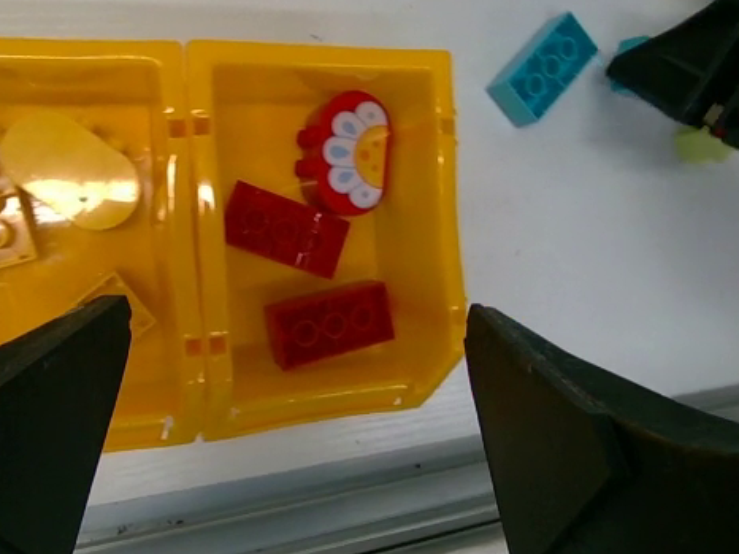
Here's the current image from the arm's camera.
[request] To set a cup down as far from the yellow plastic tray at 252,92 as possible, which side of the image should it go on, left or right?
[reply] right
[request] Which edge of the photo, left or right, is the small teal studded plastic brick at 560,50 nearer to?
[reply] right
